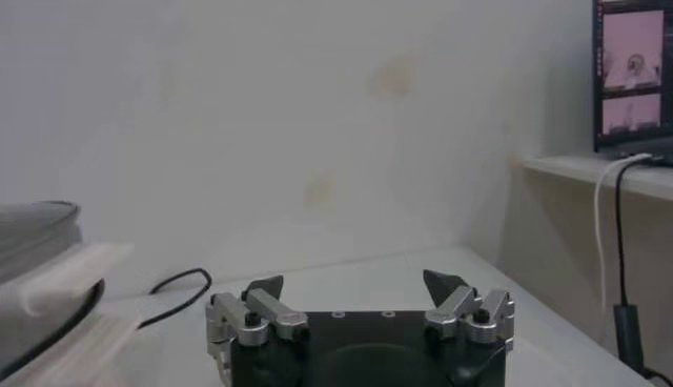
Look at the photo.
When you look at this photo, can you tell me which of the two, the point at column 569, row 65 or the point at column 372, row 300, is positioned farther away from the camera that took it? Tell me briefly. Answer: The point at column 569, row 65, it's more distant.
Judge whether the point at column 247, row 59 lies more than 120 centimetres away from the camera. Reply YES or NO. Answer: NO
Please report the distance between the lens and the point at column 110, row 196. Answer in cm. Tell me briefly. Answer: It's roughly 57.0 centimetres from the lens.
the depth at the point at column 105, row 161, in cm? Tell me briefly. Answer: 55.8 centimetres or so.
distance the point at column 105, row 161 and the point at column 110, row 196
Answer in cm. Tell me briefly. Answer: About 5.8 centimetres.
